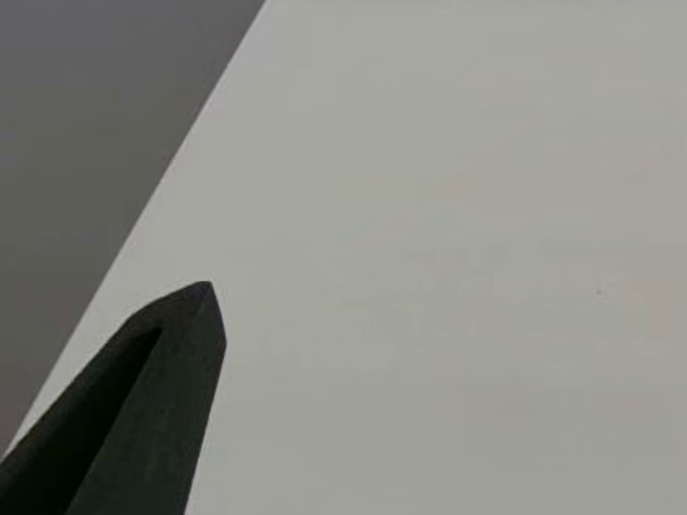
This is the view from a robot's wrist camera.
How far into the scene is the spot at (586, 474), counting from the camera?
14.3 in
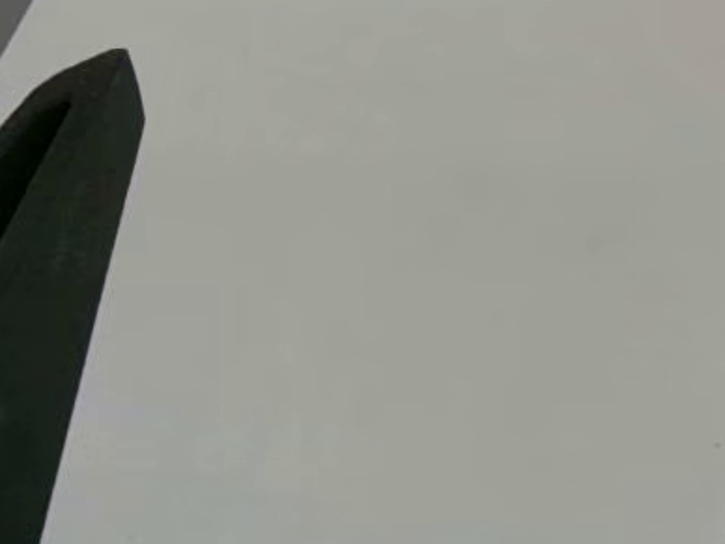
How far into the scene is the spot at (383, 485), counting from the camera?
13.1 in
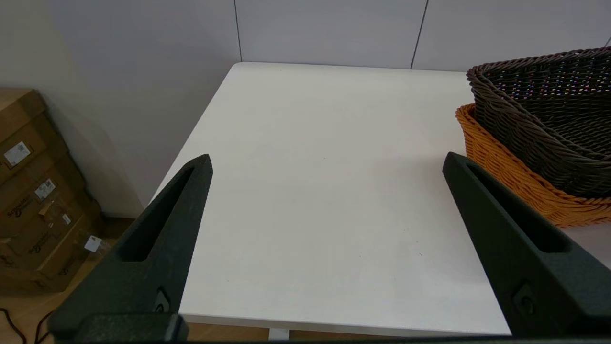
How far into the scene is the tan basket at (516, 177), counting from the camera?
13.6 in
